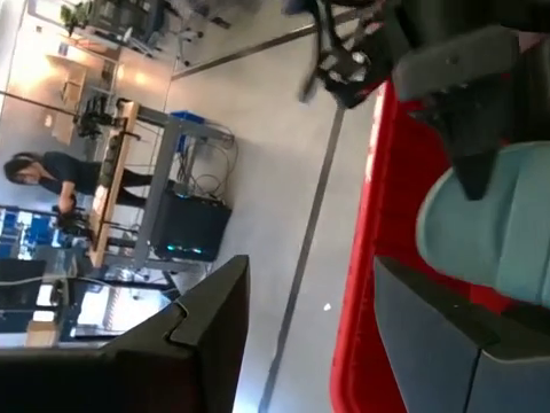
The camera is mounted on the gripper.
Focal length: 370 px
Operator: Could you estimate how far point (x=197, y=208) is from the camera? Give it in centimeters. Answer in JSON.
Robot: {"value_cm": 305}
Operator: How far do you reckon point (x=308, y=133) is from point (x=188, y=239)? Give it in centimeters. Answer in JSON.
Robot: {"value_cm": 131}
Operator: Please tell me the depth of point (x=169, y=135) as seen from the camera. Give it in centimeters. Answer in JSON.
Robot: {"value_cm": 312}
Operator: What's the depth of point (x=548, y=343) in this frame? Give it in centimeters. Answer in JSON.
Robot: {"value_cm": 6}
Operator: For my depth test, please say which of point (x=228, y=137) and point (x=308, y=133) is the farther object. Answer in JSON.
Robot: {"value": "point (x=228, y=137)"}
Operator: Estimate the distance between the camera and point (x=248, y=236). Give it in centimeters. Answer in JSON.
Robot: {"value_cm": 293}
Operator: Looking at this photo, what's the depth of point (x=188, y=239)? Give it in centimeters. Answer in JSON.
Robot: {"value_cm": 306}
Operator: Estimate how far point (x=248, y=236) lies from point (x=197, y=208) in the physical scene. Give it in centimeters. Answer in JSON.
Robot: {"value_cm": 49}
